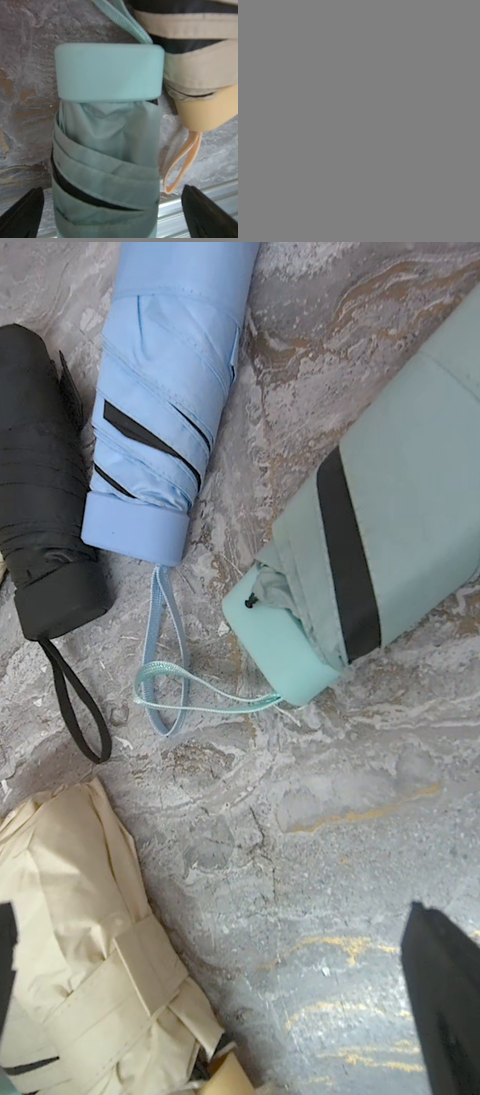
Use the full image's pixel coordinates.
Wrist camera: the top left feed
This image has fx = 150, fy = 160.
Does the tan umbrella at pixel 202,65 appear on the left or right relative to the tool tip?
Answer:
Right.
What move in the gripper's own frame would carry the fingertips to the mint umbrella at pixel 106,148 in cm?
Answer:
Left 0.3 centimeters; up 4.0 centimeters; back 0.7 centimeters.
How much higher or lower than the tool line is the tan umbrella at pixel 202,65, as seen by the wrist camera in cm?
Answer:
Up 7.5 centimeters.
